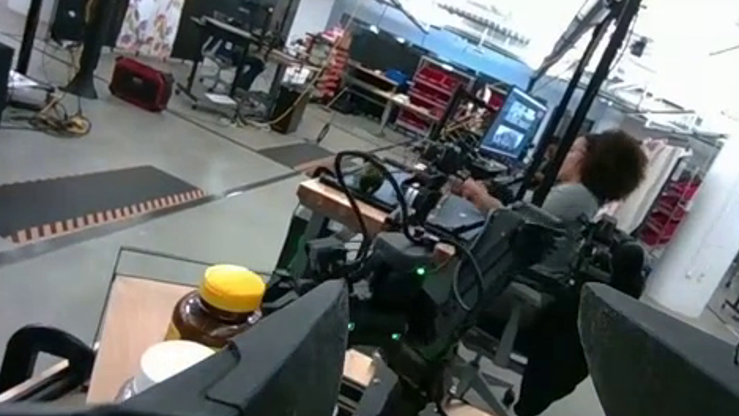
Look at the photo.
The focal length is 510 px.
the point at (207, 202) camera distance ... 3.56 m.
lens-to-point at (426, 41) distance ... 5.65 m.
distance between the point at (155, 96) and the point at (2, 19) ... 1.26 m.
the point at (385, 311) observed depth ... 0.54 m.
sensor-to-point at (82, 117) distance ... 4.06 m.
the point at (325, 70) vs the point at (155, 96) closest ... The point at (155, 96).
